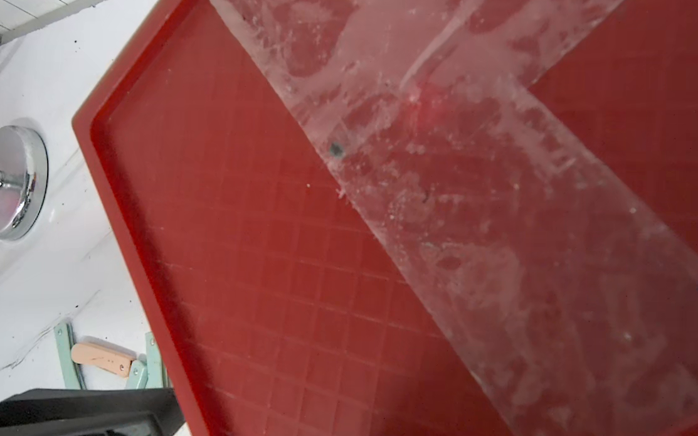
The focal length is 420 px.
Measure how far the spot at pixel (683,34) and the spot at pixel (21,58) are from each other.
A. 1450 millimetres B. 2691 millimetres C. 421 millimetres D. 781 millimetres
D
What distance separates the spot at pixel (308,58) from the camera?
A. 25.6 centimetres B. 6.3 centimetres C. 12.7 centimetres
C
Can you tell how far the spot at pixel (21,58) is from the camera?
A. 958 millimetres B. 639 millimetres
B
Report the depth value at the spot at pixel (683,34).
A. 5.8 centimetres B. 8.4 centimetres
B
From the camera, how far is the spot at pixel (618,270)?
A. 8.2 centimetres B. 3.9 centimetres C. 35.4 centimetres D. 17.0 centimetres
A
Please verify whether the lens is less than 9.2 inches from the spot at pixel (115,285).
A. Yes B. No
B
